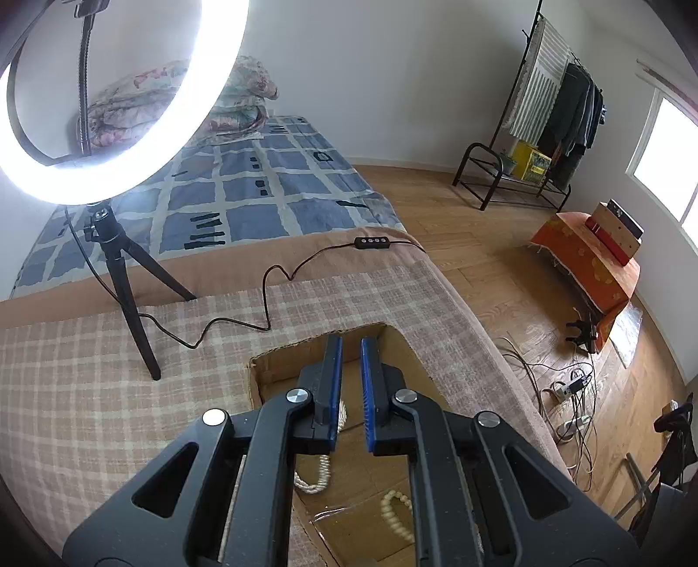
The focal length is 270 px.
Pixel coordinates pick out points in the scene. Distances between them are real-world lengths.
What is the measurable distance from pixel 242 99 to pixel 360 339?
85.4 centimetres

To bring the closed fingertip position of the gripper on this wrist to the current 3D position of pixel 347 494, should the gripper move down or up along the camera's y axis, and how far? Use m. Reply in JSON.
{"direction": "down", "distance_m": 0.189}

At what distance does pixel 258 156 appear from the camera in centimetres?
75.2

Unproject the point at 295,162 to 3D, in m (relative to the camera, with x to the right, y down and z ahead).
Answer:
(-0.167, -0.344, 0.765)

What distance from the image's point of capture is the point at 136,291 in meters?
0.316

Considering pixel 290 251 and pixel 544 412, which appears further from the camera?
pixel 544 412

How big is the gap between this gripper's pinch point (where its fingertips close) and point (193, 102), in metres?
0.184

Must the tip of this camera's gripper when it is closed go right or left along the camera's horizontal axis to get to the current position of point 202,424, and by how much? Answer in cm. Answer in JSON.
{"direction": "left", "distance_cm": 4.1}

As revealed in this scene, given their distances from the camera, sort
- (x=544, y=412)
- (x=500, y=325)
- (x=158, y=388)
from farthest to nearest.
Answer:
1. (x=500, y=325)
2. (x=544, y=412)
3. (x=158, y=388)

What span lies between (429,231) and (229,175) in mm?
917

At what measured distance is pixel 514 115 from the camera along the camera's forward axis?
1.246 m

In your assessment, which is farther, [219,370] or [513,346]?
[513,346]

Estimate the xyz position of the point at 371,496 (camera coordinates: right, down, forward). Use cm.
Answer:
(2.2, 22.9, 20.8)

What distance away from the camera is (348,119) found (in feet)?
4.549

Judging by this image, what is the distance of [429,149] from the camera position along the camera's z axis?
1.730 m

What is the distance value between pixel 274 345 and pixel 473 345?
0.288 metres

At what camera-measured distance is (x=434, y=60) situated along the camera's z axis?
3.950 ft

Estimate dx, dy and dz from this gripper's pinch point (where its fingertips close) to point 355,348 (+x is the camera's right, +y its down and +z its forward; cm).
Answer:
(0.7, 5.1, 17.5)

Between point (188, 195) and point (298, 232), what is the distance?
0.312m

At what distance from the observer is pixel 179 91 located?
0.391ft

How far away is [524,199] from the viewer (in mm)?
2026

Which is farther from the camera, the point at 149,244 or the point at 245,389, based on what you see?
the point at 149,244

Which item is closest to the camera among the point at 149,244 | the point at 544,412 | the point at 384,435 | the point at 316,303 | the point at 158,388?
the point at 384,435

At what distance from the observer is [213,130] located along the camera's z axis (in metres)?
0.746

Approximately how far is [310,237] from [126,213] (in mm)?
446

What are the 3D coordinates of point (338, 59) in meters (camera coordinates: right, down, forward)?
(-0.063, -1.134, 1.085)

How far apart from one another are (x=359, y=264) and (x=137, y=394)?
0.394m
